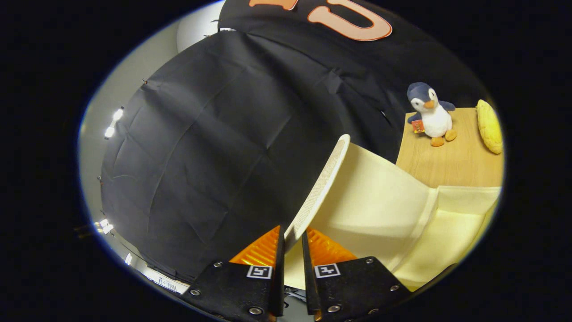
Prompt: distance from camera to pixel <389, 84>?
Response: ~0.554 m.

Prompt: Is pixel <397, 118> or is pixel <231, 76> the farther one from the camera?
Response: Pixel <397, 118>.

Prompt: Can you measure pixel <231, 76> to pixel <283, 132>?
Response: ~0.429 m.

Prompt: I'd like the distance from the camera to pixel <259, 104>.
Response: ~0.599 m.

